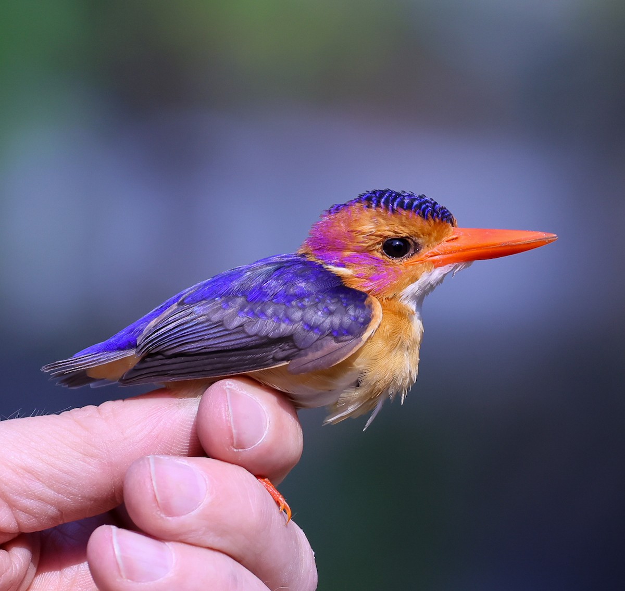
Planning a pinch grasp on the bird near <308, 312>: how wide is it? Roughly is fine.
3 cm
